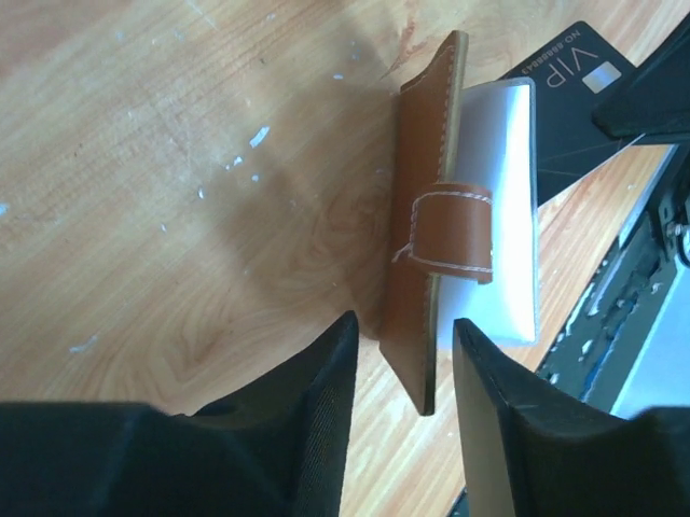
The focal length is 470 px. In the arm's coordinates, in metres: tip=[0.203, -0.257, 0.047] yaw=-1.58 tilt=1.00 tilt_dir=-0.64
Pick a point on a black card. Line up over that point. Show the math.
Black card: pixel (576, 69)
Spot straight below the gripper: (406, 321)
Error right in the image ≈ 0.066 m
Error up in the image ≈ 0.087 m
Image right, in the arm's axes = (cos(yaw), sin(yaw)) = (cos(-1.58), sin(-1.58)) = (-0.009, -1.000)
Image up, in the arm's axes = (-sin(yaw), cos(yaw)) = (1.000, -0.009)
Move = error right * image right + error up * image up = 0.066 * (-0.009, -1.000) + 0.087 * (1.000, -0.009) = (0.086, -0.067) m
New position = tip + move = (0.203, -0.257) + (0.086, -0.067) = (0.289, -0.324) m
Distance to move = sqrt(0.086^2 + (-0.067)^2) = 0.109 m
Lined up before the move (within 0.02 m)? 0.109 >= 0.02, so no
